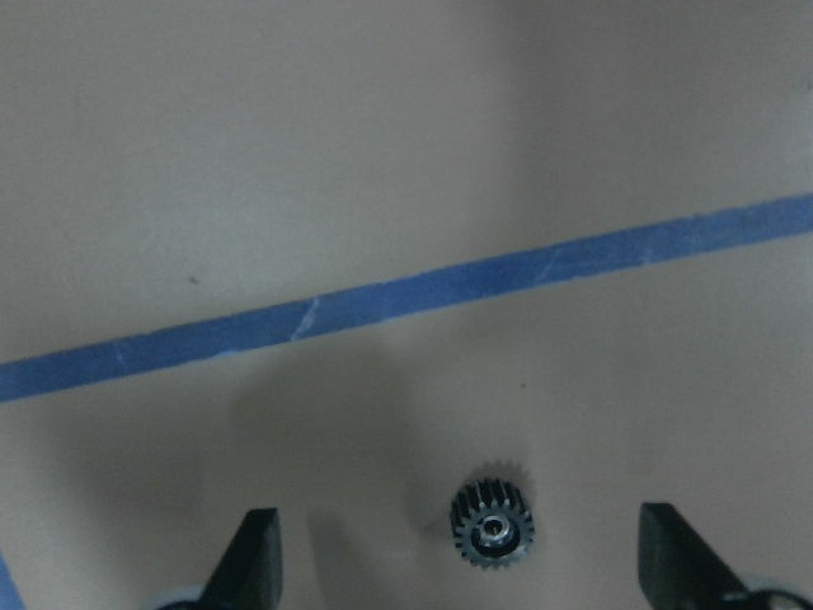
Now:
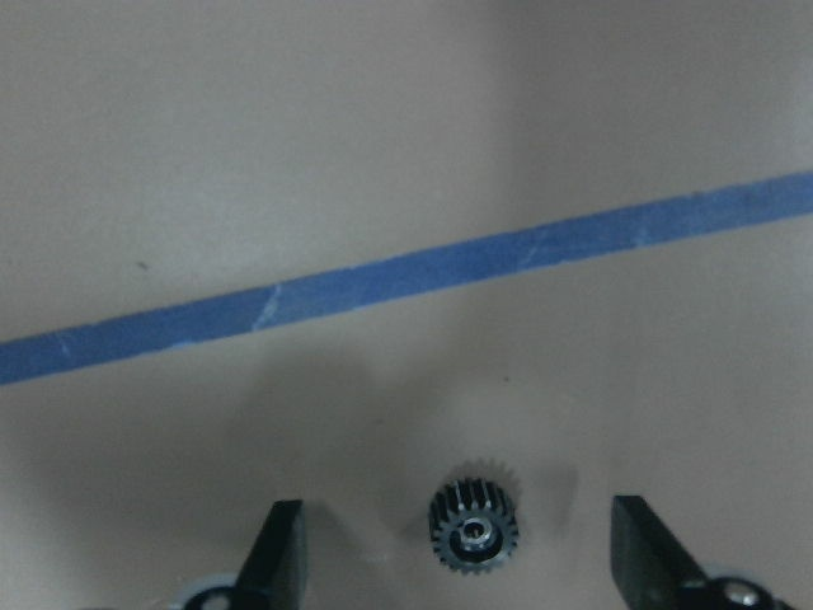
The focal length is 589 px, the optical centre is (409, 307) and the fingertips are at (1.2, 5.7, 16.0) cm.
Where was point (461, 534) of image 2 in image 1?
[481, 531]
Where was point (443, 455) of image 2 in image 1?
[465, 457]
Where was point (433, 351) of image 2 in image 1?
[456, 359]
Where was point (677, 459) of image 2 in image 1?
[683, 461]
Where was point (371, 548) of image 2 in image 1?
[395, 545]
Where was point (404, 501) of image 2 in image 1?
[428, 500]
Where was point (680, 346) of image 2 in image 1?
[684, 356]
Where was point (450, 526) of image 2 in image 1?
[471, 523]
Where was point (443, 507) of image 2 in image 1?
[465, 506]
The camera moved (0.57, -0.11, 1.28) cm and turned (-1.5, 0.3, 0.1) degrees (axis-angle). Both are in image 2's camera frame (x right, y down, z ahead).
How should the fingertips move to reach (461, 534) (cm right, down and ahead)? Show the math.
In image 1: (481, 531)
Lens distortion: small
With the camera's turn undone = (481, 531) rotated by (1.5, -0.3, -0.1) degrees = (478, 513)
Parallax in y = 513 - 534 = -21 px
Pixels from centre = 513 - 307 = 206 px
Depth = (focal length * move down - pixels from centre * move ahead) / parallax = (589 * (-0.11) - 206 * 1.28) / (-21) = (-64.79 - 263.68) / (-21) = -328.47 / (-21) = 15.6 cm
Right of the camera = (x - centre x) * depth / focal length = (461 - 409) * 15.6 / 589 = 1.4 cm
Down from the camera = (y - centre y) * depth / focal length = (534 - 307) * 15.6 / 589 = 6.0 cm
From the fingertips = (right, down, depth) - fingertips = (1.4, 6.0, 15.6) - (1.2, 5.7, 16.0) = (0.2, 0.3, -0.4) cm
Would the fingertips close on that exact spot? yes
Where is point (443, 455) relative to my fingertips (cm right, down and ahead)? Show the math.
In image 1: (465, 457)
Lens distortion: small
With the camera's turn undone = (465, 457) rotated by (1.5, -0.3, -0.1) degrees = (462, 441)
Parallax in x = 462 - 443 = 19 px
Pixels from centre = 462 - 409 = 53 px
Depth = (focal length * move right - pixels from centre * move ahead) / parallax = (589 * 0.57 - 53 * 1.28) / 19 = (335.73 - 67.84) / 19 = 267.89 / 19 = 14.1 cm
Right of the camera = (x - centre x) * depth / focal length = (443 - 409) * 14.1 / 589 = 0.8 cm
Down from the camera = (y - centre y) * depth / focal length = (455 - 307) * 14.1 / 589 = 3.5 cm
From the fingertips = (right, down, depth) - fingertips = (0.8, 3.5, 14.1) - (1.2, 5.7, 16.0) = (-0.4, -2.2, -1.9) cm
Would the fingertips close on that exact spot? no
